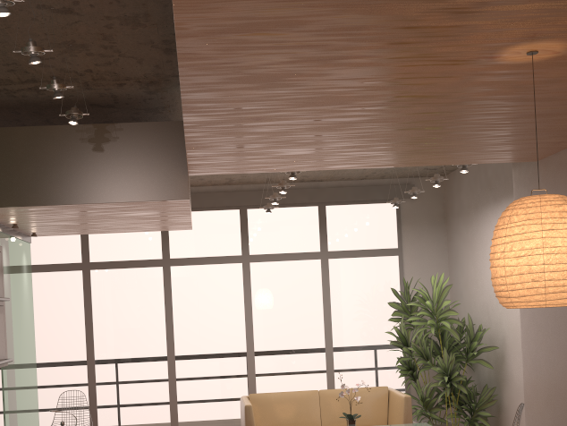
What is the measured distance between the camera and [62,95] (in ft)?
13.4

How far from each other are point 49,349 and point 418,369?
4607 millimetres

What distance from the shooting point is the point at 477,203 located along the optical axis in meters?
9.35

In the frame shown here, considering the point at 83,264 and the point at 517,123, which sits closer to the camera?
the point at 517,123

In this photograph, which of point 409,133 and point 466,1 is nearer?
point 466,1

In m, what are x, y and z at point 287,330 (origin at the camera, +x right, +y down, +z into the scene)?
(0.05, 1.51, 10.09)

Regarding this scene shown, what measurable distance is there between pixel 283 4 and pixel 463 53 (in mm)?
970

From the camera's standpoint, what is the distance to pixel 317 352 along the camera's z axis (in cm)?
1010

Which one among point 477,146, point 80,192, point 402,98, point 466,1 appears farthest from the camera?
point 80,192

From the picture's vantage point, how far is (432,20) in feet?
9.51

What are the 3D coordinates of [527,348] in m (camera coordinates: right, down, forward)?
(1.91, 1.07, 6.23)

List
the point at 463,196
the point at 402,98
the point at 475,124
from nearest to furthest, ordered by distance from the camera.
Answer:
the point at 402,98, the point at 475,124, the point at 463,196

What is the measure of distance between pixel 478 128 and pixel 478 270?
16.0 feet

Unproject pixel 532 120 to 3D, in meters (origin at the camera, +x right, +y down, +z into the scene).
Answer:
(1.40, -0.51, 4.63)

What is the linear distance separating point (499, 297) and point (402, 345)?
20.8 feet

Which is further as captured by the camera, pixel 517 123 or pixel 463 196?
pixel 463 196

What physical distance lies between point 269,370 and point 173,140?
4.97 m

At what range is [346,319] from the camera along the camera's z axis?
33.4 ft

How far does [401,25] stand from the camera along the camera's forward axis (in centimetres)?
293

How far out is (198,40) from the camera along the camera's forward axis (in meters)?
2.94

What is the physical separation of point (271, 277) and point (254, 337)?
0.80 m

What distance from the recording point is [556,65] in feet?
11.7

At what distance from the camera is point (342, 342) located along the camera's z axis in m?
10.1
